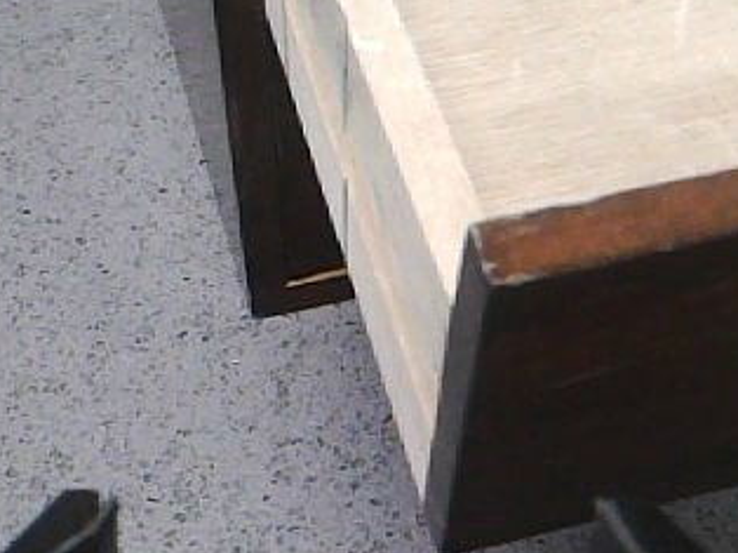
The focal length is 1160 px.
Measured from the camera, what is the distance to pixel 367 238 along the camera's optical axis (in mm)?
204

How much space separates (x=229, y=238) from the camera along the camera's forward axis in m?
0.38

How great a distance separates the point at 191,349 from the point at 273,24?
121mm

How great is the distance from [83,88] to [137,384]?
136 millimetres

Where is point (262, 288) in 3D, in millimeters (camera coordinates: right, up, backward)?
(-33, -4, -352)

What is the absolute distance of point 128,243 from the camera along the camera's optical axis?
0.38 meters

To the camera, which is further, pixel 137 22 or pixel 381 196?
pixel 137 22

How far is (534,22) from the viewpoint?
27.0cm

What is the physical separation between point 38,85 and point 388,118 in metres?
0.29

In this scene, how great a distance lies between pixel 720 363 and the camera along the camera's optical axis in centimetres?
16.1

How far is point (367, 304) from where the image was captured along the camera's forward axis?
0.703ft

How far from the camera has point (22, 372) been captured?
348 mm

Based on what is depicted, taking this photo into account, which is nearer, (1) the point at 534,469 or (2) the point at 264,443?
(1) the point at 534,469

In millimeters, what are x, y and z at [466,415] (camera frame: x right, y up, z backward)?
(13, -19, -156)

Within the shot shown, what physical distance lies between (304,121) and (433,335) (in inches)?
3.87

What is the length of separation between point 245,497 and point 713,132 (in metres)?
0.16

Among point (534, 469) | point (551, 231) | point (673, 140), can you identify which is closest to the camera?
point (551, 231)

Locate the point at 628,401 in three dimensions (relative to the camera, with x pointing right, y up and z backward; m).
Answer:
(0.036, -0.017, -0.163)

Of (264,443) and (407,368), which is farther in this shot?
(264,443)

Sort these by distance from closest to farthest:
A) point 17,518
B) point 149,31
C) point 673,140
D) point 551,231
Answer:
point 551,231
point 673,140
point 17,518
point 149,31

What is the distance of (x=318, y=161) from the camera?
0.24m

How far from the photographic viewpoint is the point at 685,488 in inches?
7.56

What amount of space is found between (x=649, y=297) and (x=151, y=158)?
288mm
